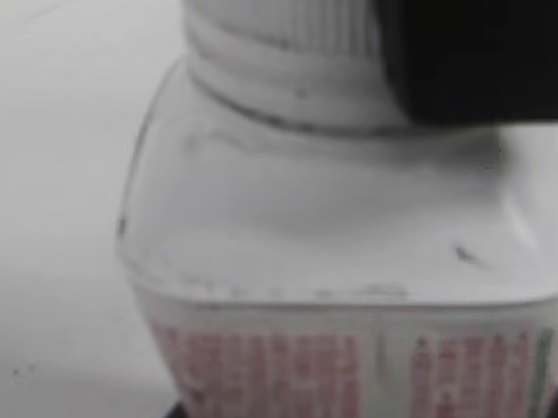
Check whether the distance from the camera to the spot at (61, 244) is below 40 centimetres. yes
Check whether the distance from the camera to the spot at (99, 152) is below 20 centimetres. no
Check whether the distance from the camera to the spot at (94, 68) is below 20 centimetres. no
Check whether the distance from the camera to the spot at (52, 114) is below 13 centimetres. no
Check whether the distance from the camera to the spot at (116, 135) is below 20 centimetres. no
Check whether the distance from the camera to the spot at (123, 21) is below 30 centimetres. no
